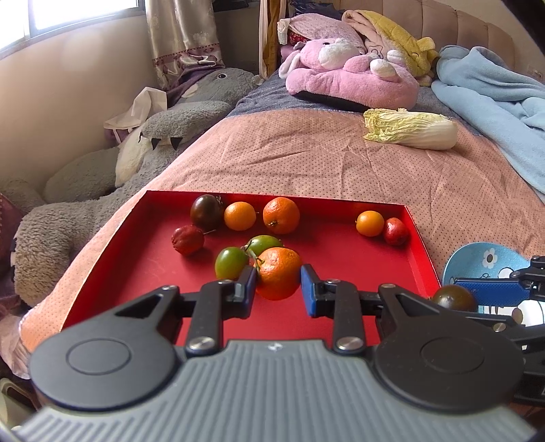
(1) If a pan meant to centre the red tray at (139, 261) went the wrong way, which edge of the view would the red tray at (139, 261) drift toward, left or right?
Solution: Left.
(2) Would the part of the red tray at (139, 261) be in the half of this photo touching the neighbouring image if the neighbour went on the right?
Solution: No.
